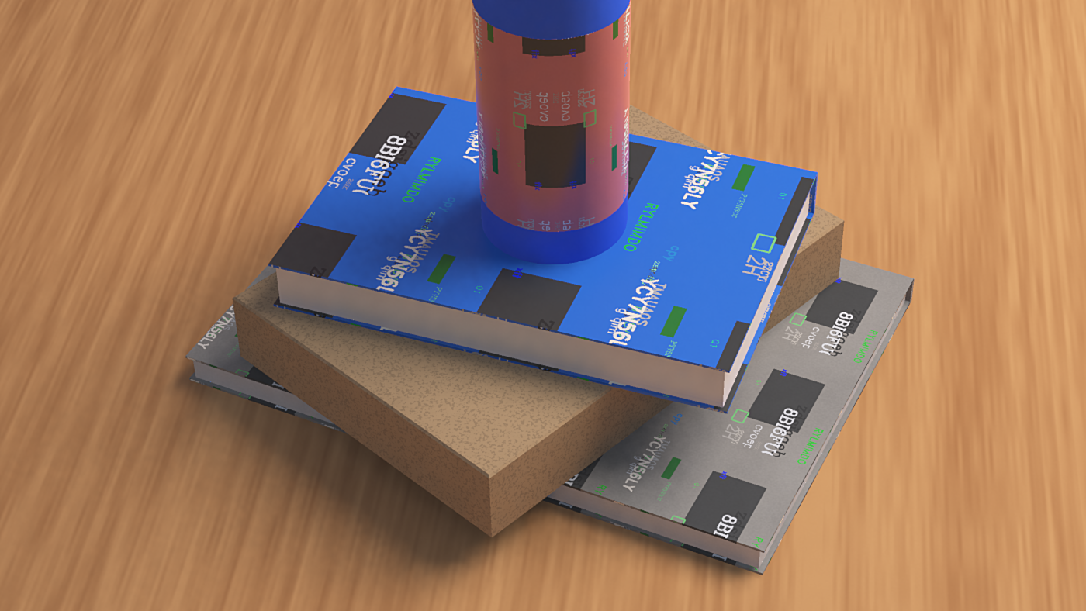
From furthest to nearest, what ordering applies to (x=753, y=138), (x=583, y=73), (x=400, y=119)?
(x=753, y=138) > (x=400, y=119) > (x=583, y=73)

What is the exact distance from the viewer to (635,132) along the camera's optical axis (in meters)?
0.855

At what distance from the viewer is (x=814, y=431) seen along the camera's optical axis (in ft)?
2.520

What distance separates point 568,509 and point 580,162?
12.3cm

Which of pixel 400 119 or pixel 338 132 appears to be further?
pixel 338 132

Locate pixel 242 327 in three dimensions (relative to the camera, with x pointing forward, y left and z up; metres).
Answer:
(0.789, 0.111, -0.008)

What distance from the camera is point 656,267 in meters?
0.761

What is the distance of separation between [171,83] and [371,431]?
0.891 ft

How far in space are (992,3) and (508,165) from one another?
354 millimetres

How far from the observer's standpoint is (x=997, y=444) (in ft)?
2.556

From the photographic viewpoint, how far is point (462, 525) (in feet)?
2.469

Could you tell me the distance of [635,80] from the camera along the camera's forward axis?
0.957m

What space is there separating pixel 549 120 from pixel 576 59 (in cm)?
2.6

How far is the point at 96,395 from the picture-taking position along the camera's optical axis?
2.644ft

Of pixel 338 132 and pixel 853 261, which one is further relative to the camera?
pixel 338 132

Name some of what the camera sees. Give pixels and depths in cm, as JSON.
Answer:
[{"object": "book", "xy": [565, 319], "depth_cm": 74.0}]

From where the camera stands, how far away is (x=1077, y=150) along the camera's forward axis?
0.912m

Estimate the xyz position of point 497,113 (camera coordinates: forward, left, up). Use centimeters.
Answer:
(72.9, 1.5, 6.5)
